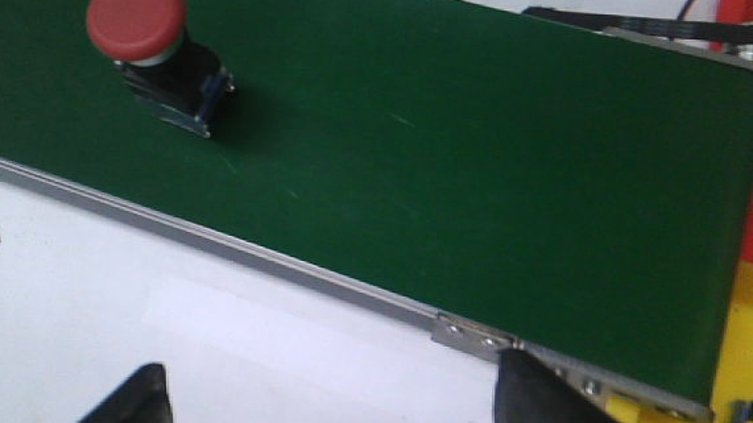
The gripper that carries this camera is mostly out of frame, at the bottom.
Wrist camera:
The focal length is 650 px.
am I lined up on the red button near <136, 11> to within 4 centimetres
no
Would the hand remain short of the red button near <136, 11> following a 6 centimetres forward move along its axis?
yes
